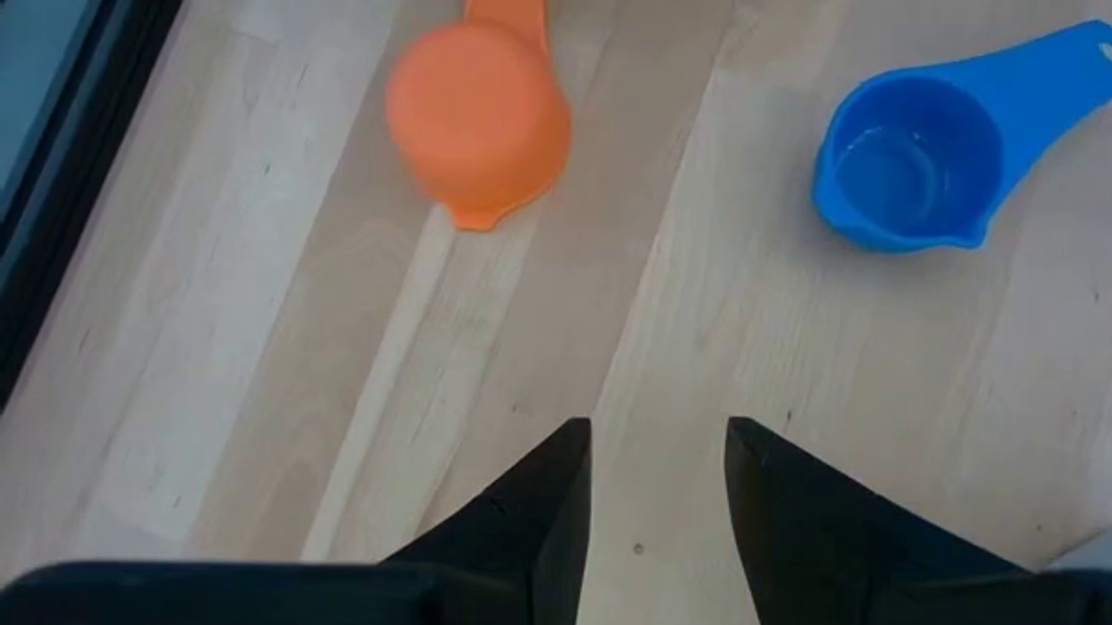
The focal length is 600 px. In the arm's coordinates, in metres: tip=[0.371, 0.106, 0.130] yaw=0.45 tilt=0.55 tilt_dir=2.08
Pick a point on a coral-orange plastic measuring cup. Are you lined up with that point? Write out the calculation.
Coral-orange plastic measuring cup: pixel (476, 112)
Going straight down, the gripper lands at: (638, 449)
Gap right in the picture ≈ -0.066 m
Gap up in the picture ≈ 0.135 m
Picture right, in the arm's axes = (cos(yaw), sin(yaw)) = (cos(0.45), sin(0.45)) = (0.900, 0.435)
Picture up, in the arm's axes = (-sin(yaw), cos(yaw)) = (-0.435, 0.900)
Move = gap right · picture right + gap up · picture up = -0.066 · (0.900, 0.435) + 0.135 · (-0.435, 0.900) = (-0.118, 0.093) m
New position = tip + move = (0.371, 0.106) + (-0.118, 0.093) = (0.253, 0.199) m
Length of the move = √((-0.118)² + 0.093²) = 0.150 m
Lined up (within 0.02 m)? 0.150 ≥ 0.02, so no
